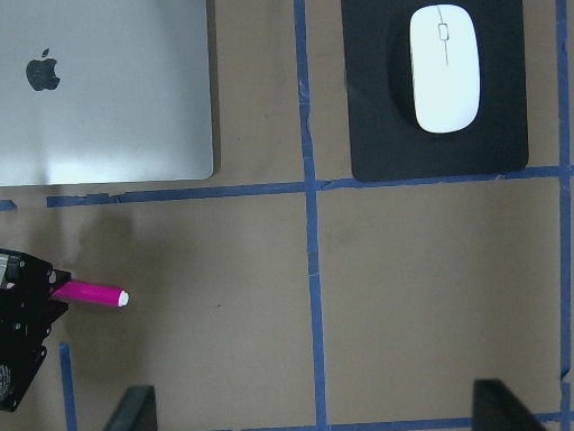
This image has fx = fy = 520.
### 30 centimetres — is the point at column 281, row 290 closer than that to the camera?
nope

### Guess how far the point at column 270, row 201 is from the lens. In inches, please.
about 19.4 inches

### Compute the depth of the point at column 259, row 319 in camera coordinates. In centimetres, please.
about 50.6 centimetres

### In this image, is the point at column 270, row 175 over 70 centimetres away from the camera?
nope

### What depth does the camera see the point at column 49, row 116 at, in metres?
about 0.477 metres

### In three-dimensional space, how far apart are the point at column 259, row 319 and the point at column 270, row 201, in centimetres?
about 11.5 centimetres

